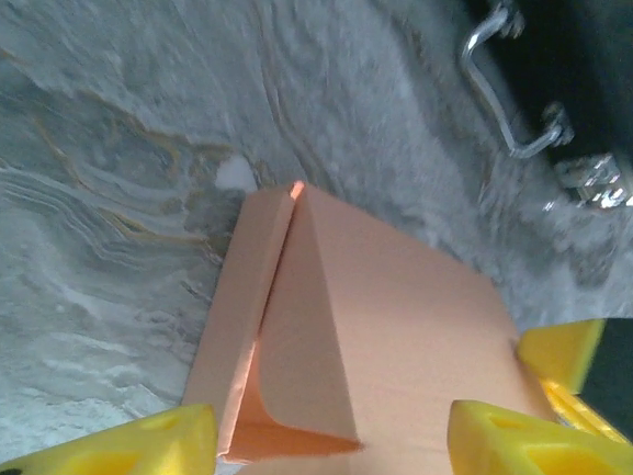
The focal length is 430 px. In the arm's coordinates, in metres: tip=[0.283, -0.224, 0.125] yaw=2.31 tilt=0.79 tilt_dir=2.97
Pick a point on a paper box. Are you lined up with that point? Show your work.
Paper box: pixel (347, 335)
Where the gripper would land if it went straight down: (165, 349)
Gap right in the image ≈ 0.030 m
Gap up in the image ≈ 0.013 m
Image right, in the arm's axes = (cos(yaw), sin(yaw)) = (cos(2.31), sin(2.31)) = (-0.674, 0.739)
Image up, in the arm's axes = (-sin(yaw), cos(yaw)) = (-0.739, -0.674)
Move = gap right × image right + gap up × image up = 0.030 × (-0.674, 0.739) + 0.013 × (-0.739, -0.674) = (-0.030, 0.013) m
Goal = tip + move = (0.283, -0.224) + (-0.030, 0.013) = (0.253, -0.211) m
Distance to move = √((-0.030)² + 0.013²) = 0.033 m
Lined up (within 0.02 m)? 0.033 ≥ 0.02, so no
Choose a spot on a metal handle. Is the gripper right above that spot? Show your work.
Metal handle: pixel (506, 21)
Where the gripper would land if it went straight down: (165, 349)
Gap right in the image ≈ 0.201 m
Gap up in the image ≈ 0.190 m
Image right, in the arm's axes = (cos(yaw), sin(yaw)) = (cos(2.31), sin(2.31)) = (-0.674, 0.739)
Image up, in the arm's axes = (-sin(yaw), cos(yaw)) = (-0.739, -0.674)
Move = gap right × image right + gap up × image up = 0.201 × (-0.674, 0.739) + 0.190 × (-0.739, -0.674) = (-0.276, 0.020) m
Goal = tip + move = (0.283, -0.224) + (-0.276, 0.020) = (0.007, -0.204) m
Distance to move = √((-0.276)² + 0.020²) = 0.277 m
Lined up (within 0.02 m)? 0.277 ≥ 0.02, so no
